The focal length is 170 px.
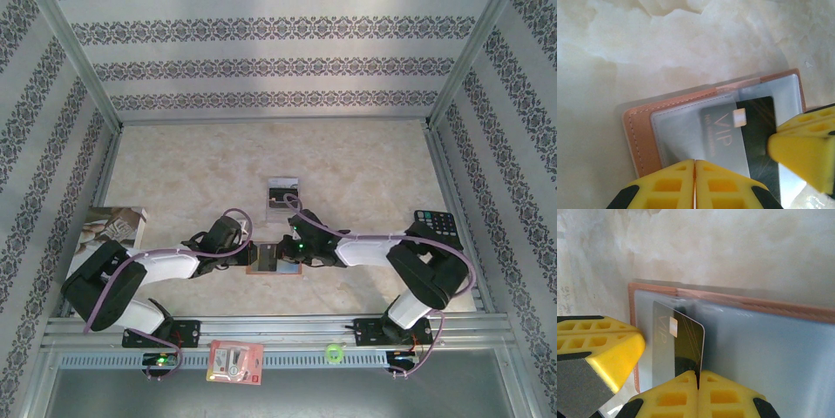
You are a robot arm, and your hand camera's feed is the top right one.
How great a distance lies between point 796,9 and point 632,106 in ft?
0.60

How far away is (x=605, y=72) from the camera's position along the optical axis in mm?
81

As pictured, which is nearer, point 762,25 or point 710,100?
point 710,100

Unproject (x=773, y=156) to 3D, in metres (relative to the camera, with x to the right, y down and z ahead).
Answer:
(0.055, 0.034, 0.116)

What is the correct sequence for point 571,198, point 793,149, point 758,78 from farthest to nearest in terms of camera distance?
point 758,78, point 793,149, point 571,198

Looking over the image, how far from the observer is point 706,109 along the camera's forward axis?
102 mm

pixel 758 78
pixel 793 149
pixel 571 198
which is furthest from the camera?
pixel 758 78

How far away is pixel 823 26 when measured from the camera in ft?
0.65

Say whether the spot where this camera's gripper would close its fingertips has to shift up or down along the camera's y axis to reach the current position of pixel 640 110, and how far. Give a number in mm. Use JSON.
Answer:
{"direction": "up", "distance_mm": 32}

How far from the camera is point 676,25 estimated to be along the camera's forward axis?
10.1 centimetres

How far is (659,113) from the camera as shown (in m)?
0.09

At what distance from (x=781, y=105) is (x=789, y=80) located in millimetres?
25

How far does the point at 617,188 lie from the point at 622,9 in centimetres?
8.9

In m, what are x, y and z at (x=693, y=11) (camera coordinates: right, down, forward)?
(0.000, -0.060, 0.107)

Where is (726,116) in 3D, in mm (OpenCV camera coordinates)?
(21, 7, 106)

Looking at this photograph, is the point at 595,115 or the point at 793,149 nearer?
the point at 595,115

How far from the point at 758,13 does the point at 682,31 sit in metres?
0.08

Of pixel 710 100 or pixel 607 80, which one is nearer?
pixel 607 80

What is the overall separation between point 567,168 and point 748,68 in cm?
12.7

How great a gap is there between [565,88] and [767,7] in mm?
160

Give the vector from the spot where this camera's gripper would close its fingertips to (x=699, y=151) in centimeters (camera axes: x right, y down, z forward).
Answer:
(0.3, -0.8, 0.5)

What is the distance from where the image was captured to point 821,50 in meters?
0.19

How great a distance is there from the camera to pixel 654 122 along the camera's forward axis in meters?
0.09

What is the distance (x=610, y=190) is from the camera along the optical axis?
0.08m

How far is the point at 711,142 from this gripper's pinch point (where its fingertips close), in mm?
18

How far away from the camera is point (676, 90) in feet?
0.33

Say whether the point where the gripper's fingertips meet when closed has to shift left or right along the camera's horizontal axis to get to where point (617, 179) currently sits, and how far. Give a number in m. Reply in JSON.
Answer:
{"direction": "left", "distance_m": 0.038}
